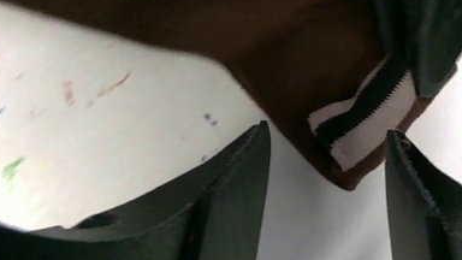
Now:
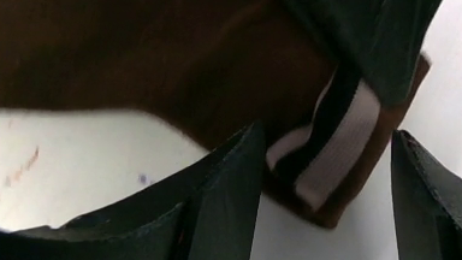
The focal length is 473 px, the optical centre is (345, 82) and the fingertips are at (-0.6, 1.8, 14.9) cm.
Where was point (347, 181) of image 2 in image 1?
[373, 154]
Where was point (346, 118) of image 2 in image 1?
[388, 100]
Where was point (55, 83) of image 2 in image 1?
[149, 21]
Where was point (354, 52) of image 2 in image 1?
[421, 45]
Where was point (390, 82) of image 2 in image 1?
[430, 78]
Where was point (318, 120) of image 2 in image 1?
[361, 96]
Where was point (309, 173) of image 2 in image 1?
[345, 141]
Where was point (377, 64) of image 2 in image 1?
[427, 60]
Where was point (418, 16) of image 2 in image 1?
out of view
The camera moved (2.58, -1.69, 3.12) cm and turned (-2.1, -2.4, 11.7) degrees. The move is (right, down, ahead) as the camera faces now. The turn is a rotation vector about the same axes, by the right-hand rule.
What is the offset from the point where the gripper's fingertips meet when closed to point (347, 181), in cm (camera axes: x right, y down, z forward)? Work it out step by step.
Match in image 1: (373, 154)
Lens distortion: small
Corrected for the turn = (373, 154) rotated by (2.1, 2.4, -11.7) degrees = (405, 128)
Shift in x = 405 - 347 = 58 px
Pixels from centre = 405 - 345 = 60 px
Depth = (focal length * move right - pixels from centre * move ahead) / shift = (473 * 2.58 - 60 * 3.12) / 58 = (1220.34 - 187.2) / 58 = 1033.14 / 58 = 17.8 cm
Right of the camera = (x - centre x) * depth / focal length = (347 - 345) * 17.8 / 473 = 0.1 cm
Down from the camera = (y - centre y) * depth / focal length = (181 - 82) * 17.8 / 473 = 3.7 cm
Offset = (right, down, depth) - fingertips = (0.1, 3.7, 17.8) - (-0.6, 1.8, 14.9) = (0.7, 1.9, 2.9) cm
Would closing now pinch that exact spot? no
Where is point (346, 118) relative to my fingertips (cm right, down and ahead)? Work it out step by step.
Match in image 1: (388, 100)
Lens distortion: small
Corrected for the turn = (388, 100) rotated by (2.1, 2.4, -11.7) degrees = (409, 72)
Shift in x = 409 - 346 = 63 px
Pixels from centre = 409 - 345 = 64 px
Depth = (focal length * move right - pixels from centre * move ahead) / shift = (473 * 2.58 - 64 * 3.12) / 63 = (1220.34 - 199.68) / 63 = 1020.66 / 63 = 16.2 cm
Right of the camera = (x - centre x) * depth / focal length = (346 - 345) * 16.2 / 473 = 0.0 cm
Down from the camera = (y - centre y) * depth / focal length = (118 - 82) * 16.2 / 473 = 1.2 cm
Offset = (right, down, depth) - fingertips = (0.0, 1.2, 16.2) - (-0.6, 1.8, 14.9) = (0.6, -0.6, 1.3) cm
Would closing now pinch that exact spot? maybe
